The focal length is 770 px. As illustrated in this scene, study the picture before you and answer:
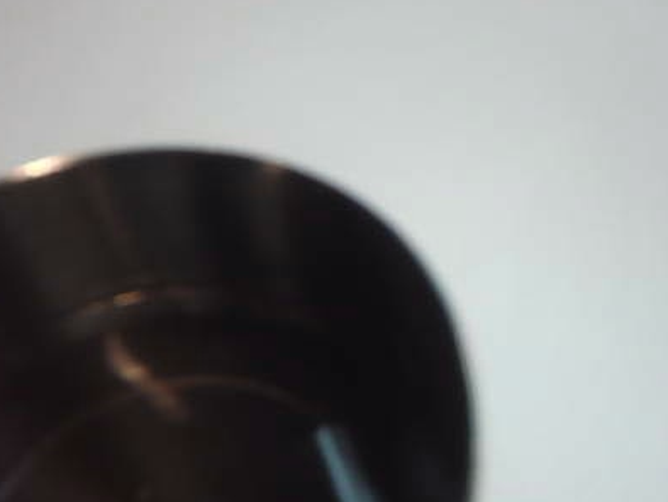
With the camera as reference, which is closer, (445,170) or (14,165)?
(445,170)

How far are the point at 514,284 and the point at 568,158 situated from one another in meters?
0.052

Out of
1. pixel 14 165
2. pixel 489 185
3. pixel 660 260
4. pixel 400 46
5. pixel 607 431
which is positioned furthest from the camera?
pixel 400 46

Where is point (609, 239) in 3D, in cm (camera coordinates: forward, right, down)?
(20.5, 7.4, -0.3)

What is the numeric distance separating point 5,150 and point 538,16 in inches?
7.63

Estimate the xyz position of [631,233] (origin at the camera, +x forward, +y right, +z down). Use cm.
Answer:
(20.5, 8.0, -0.5)

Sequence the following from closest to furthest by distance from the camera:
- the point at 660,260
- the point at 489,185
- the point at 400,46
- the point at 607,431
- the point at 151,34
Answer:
the point at 607,431 < the point at 660,260 < the point at 489,185 < the point at 400,46 < the point at 151,34

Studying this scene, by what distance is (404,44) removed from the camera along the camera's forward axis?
0.279 m

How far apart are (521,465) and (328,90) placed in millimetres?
149

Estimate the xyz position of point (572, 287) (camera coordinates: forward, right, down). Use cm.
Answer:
(19.6, 6.1, 0.9)

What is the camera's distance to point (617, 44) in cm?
26.4

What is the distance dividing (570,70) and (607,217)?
2.76 inches

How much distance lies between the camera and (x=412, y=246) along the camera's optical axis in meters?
0.212

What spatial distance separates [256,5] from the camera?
30.9cm

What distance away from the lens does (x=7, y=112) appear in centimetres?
27.8

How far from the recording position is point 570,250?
0.670 ft

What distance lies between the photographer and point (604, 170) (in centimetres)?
22.3

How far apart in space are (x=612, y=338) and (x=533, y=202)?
5.0cm

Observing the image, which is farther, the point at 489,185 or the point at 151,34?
the point at 151,34

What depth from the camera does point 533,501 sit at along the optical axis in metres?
0.160

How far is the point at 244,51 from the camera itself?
288 mm

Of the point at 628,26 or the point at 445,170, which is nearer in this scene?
the point at 445,170
